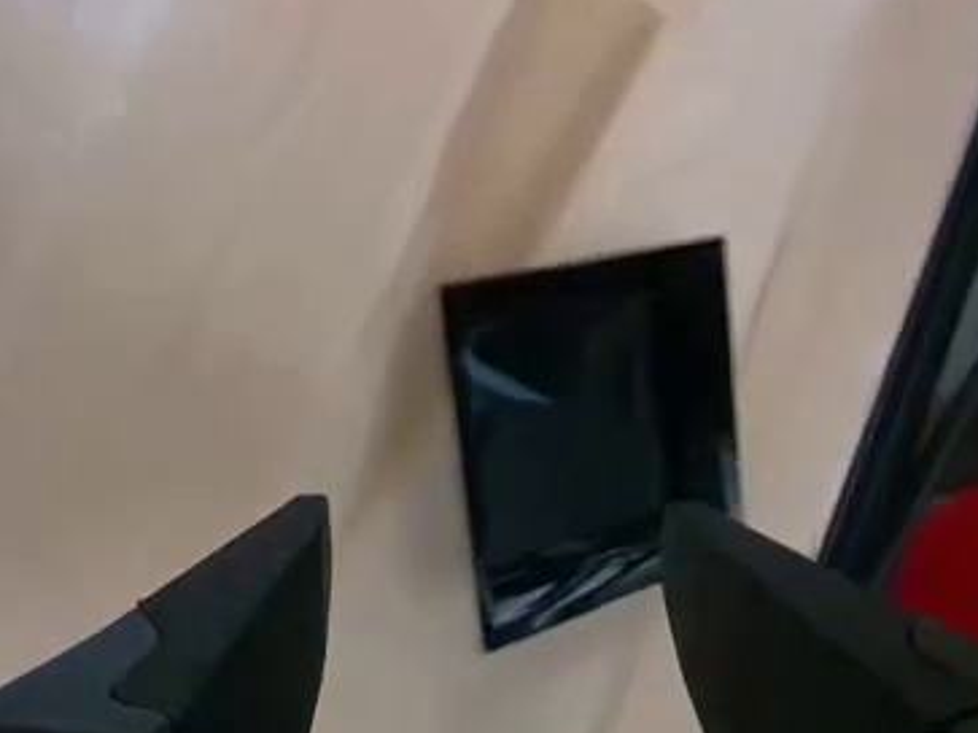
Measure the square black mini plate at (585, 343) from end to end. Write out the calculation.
Real span ≈ 7.4 cm
Opposite edges: (580, 263), (623, 595)
Span in pixels = √((623 - 580)² + (595 - 263)²) = 335 px
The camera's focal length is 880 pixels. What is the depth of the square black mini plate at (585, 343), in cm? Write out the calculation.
Depth = focal length · real span / span in pixels = 880 · 7.4 / 335 = 19.4 cm
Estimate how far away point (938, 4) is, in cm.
23.1
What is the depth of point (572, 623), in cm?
19.2
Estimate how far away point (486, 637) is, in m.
0.179
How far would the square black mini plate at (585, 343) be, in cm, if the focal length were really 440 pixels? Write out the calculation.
Depth = focal length · real span / span in pixels = 440 · 7.4 / 335 = 9.7 cm
